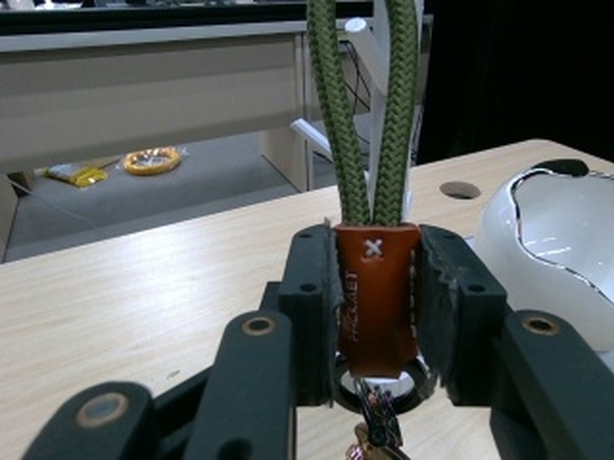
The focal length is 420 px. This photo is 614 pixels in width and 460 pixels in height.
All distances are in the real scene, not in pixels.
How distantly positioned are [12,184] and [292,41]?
1.304 meters

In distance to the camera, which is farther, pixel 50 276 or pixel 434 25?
pixel 434 25

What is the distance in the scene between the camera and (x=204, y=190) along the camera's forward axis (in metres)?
1.912

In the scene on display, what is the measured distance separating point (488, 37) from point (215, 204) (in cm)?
122.3

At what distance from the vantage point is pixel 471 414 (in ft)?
0.819

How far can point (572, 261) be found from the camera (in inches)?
12.02

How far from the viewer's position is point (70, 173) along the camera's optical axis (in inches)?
79.34

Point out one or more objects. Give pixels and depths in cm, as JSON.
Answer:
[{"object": "key strap", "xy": [398, 140], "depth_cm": 8.9}]

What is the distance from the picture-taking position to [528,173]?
265 mm

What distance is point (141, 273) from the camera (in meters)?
0.383

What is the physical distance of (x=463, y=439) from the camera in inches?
9.33

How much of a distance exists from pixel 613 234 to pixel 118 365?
1.214ft

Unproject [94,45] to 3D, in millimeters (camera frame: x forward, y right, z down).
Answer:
(1200, -584, -513)

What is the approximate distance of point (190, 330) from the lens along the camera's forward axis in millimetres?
321

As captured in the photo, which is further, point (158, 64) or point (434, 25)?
point (434, 25)

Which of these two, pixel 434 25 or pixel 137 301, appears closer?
pixel 137 301

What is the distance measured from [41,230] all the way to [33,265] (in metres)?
1.458

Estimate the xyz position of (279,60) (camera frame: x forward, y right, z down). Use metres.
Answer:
(1.513, -0.097, -0.613)
